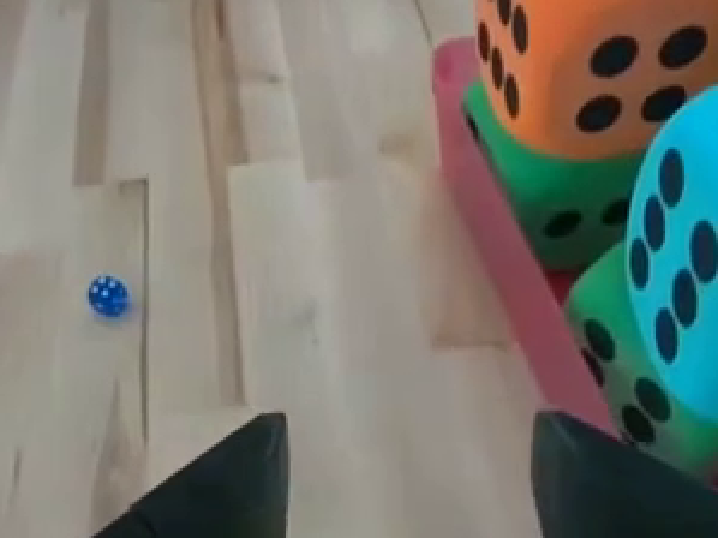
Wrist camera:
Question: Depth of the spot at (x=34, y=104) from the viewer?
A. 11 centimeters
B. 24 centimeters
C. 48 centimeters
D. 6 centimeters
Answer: C. 48 centimeters

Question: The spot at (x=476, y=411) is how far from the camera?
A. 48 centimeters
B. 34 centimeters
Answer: B. 34 centimeters

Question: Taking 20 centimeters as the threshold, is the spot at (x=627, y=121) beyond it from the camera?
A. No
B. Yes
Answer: B. Yes

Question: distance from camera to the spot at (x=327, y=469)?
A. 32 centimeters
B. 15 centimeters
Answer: A. 32 centimeters

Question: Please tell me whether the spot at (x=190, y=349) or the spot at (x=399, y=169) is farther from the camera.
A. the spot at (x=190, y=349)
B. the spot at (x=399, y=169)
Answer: B. the spot at (x=399, y=169)

